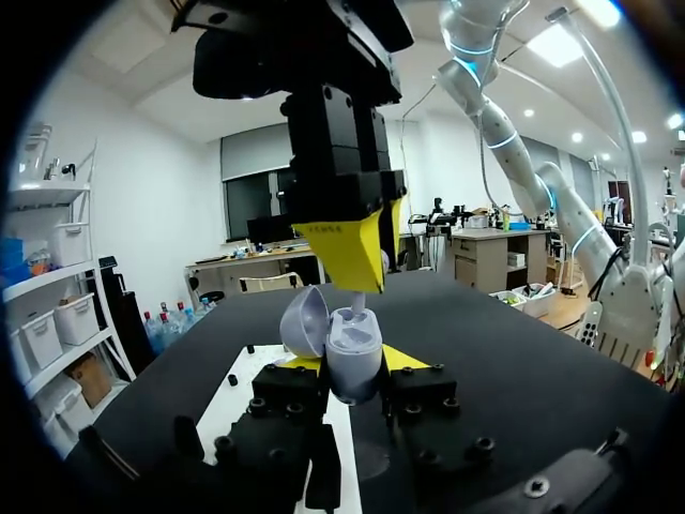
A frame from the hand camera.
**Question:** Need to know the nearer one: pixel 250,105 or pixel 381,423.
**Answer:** pixel 381,423

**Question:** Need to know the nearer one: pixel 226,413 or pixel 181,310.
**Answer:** pixel 226,413

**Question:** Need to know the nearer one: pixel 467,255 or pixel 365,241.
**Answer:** pixel 365,241

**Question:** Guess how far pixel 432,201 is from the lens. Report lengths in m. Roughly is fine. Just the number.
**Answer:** 2.8

